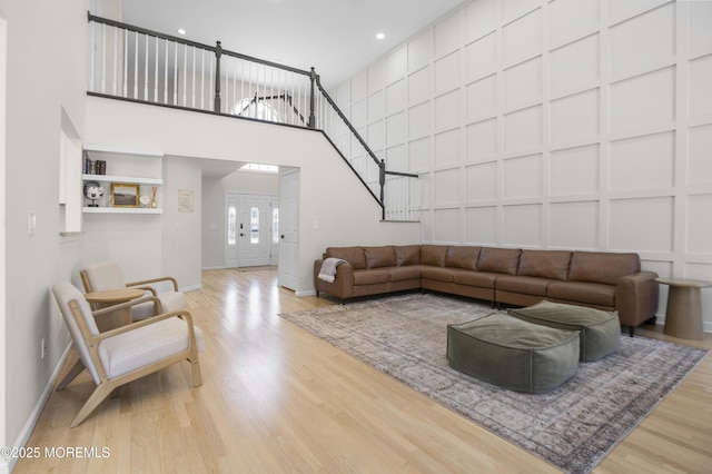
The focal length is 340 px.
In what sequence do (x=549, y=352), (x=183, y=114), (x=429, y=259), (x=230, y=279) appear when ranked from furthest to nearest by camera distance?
1. (x=230, y=279)
2. (x=429, y=259)
3. (x=183, y=114)
4. (x=549, y=352)

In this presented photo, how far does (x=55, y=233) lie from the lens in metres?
2.53

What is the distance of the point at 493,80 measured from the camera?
225 inches

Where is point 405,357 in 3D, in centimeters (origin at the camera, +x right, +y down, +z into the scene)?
(45, 110, 308)

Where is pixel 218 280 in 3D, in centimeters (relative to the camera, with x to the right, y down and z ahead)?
(-306, 98, 754)

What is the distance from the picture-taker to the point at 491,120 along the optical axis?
573 centimetres

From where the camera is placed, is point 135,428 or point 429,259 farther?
point 429,259

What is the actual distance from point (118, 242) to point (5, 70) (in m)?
3.26

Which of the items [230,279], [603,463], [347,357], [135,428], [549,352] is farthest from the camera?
[230,279]

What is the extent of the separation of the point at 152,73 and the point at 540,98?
30.1ft

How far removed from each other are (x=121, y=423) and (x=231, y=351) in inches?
49.0

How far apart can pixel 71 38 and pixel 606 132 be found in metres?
6.05

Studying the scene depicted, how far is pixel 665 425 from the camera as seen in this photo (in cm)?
204

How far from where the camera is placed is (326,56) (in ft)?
27.0

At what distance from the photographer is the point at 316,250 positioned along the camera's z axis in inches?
237

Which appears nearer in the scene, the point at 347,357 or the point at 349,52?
the point at 347,357

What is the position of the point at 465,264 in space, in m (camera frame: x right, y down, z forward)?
(1.85, 0.46, 5.70)

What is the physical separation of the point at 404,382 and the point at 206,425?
1.39 m

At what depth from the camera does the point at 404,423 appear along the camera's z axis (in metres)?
2.06

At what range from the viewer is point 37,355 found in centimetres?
213

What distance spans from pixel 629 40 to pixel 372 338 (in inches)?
190

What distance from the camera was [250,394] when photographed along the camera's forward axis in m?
2.43

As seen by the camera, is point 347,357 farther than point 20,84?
Yes
